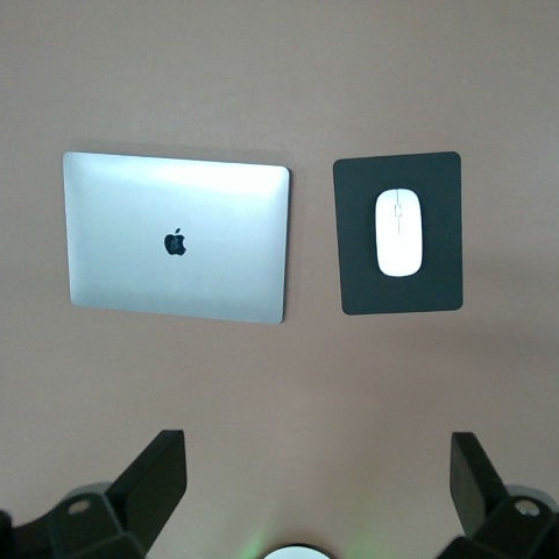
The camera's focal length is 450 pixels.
Q: Calculate the tool-frame translation, excluding approach, that aligns the gripper with the mouse.
A: right: 75 mm / up: 127 mm
Q: What's the remaining forward stroke to the mouse?
A: 419 mm
